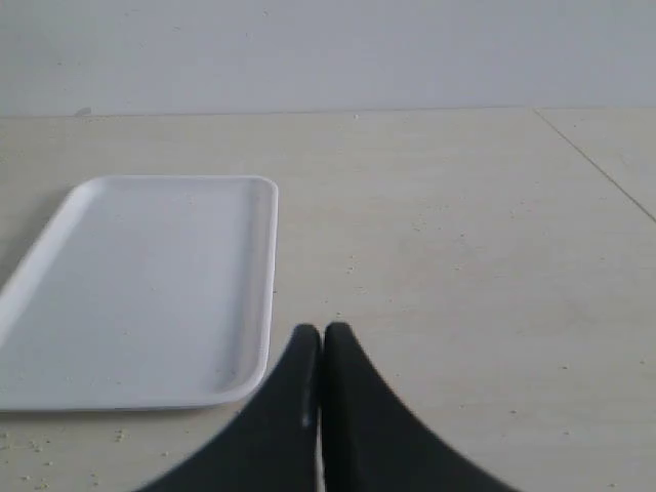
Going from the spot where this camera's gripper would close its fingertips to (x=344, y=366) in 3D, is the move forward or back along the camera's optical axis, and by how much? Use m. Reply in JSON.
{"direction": "back", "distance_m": 0.026}

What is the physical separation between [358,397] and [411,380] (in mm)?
255

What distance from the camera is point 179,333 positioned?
0.35 metres

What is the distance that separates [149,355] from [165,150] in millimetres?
300

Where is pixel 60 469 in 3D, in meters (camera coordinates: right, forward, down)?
(-0.142, 0.273, 0.132)

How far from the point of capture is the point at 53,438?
11.35 inches

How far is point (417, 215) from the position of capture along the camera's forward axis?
1.567 feet

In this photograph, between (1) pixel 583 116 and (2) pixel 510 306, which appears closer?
(2) pixel 510 306

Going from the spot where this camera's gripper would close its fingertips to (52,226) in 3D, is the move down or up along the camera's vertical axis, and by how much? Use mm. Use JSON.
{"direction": "up", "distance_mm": 30}

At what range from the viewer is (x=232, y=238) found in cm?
44.2

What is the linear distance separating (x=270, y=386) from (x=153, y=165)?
501 millimetres

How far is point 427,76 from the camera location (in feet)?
2.14

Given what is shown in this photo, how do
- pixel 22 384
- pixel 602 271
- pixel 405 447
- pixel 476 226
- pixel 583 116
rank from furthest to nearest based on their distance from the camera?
pixel 583 116
pixel 476 226
pixel 602 271
pixel 22 384
pixel 405 447

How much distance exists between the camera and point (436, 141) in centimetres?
60.5

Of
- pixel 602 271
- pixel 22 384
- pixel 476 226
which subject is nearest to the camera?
pixel 22 384

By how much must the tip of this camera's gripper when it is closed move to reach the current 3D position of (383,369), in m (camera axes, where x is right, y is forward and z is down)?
(0.039, 0.211, 0.063)

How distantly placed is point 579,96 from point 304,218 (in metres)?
0.45

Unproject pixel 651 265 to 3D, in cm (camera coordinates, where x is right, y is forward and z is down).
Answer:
(26.9, 42.1, 3.5)

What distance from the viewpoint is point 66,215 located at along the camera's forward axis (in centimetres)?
45.9

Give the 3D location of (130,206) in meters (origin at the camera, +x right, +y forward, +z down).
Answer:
(-0.184, 0.480, -0.017)

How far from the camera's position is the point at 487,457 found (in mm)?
283

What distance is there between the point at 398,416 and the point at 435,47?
0.62m

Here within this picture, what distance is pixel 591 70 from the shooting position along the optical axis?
2.179ft

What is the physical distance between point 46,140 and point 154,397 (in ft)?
1.32

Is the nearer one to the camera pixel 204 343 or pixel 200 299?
pixel 204 343

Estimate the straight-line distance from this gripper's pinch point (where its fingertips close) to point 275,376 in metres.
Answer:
0.03

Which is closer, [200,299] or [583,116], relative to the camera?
[200,299]
